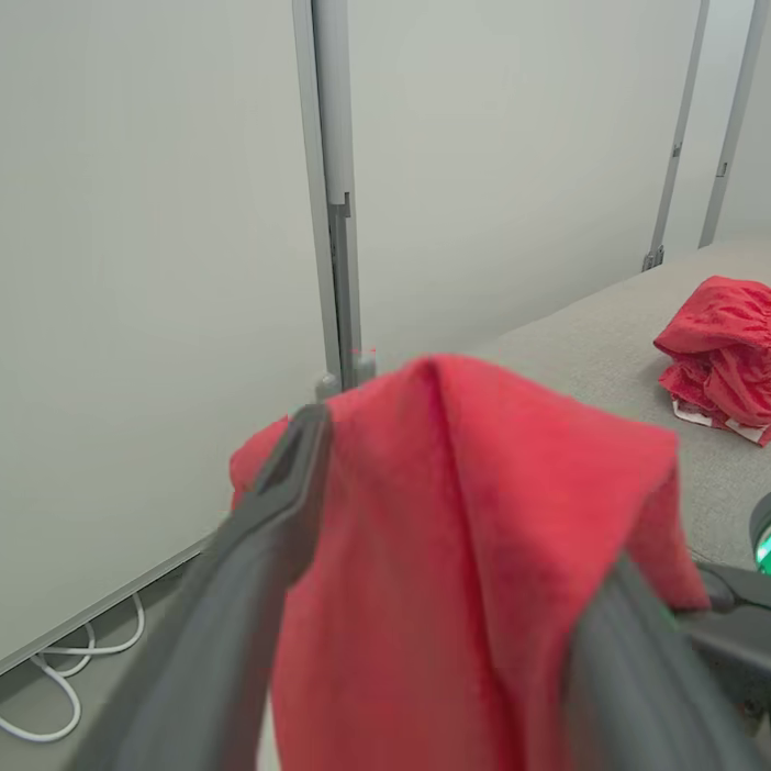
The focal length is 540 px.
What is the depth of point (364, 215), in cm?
76.1
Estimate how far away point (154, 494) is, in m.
0.660
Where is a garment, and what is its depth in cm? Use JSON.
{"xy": [738, 338], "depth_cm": 43.1}
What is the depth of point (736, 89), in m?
1.233
